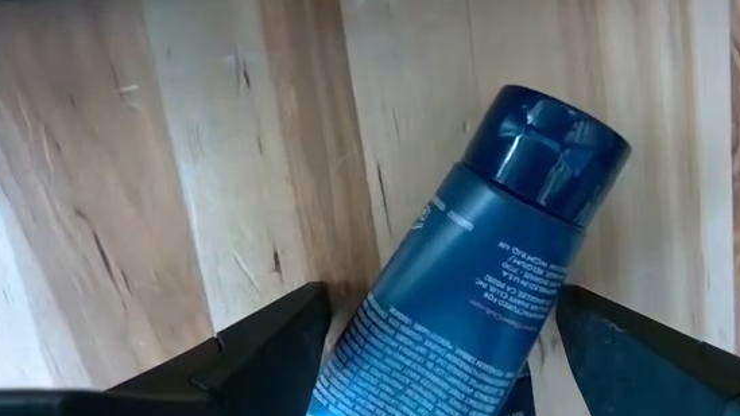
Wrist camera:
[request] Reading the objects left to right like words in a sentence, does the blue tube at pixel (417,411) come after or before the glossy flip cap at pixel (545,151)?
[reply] before
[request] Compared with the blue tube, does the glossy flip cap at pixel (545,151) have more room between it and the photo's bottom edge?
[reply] yes
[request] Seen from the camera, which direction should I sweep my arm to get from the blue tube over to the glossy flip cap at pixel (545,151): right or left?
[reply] right
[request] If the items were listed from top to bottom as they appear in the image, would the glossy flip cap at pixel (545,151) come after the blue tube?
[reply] no
